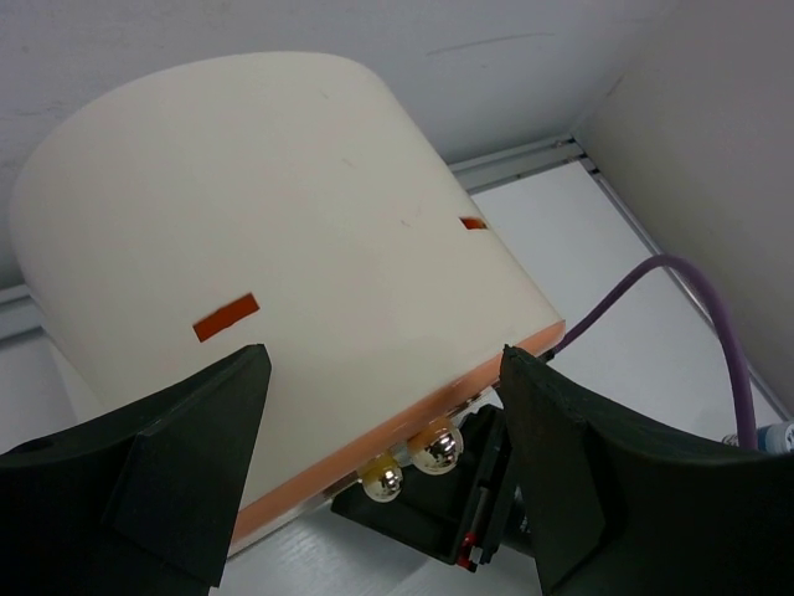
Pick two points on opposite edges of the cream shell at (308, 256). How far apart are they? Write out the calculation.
Actual size ≈ 17.5 cm
Opposite edges: (108, 409), (439, 158)
Size in the image = sqrt((439 - 108)^2 + (409 - 158)^2) = 415 px
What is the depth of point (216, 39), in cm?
31.4
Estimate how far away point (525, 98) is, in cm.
58.8
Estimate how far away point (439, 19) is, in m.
0.40
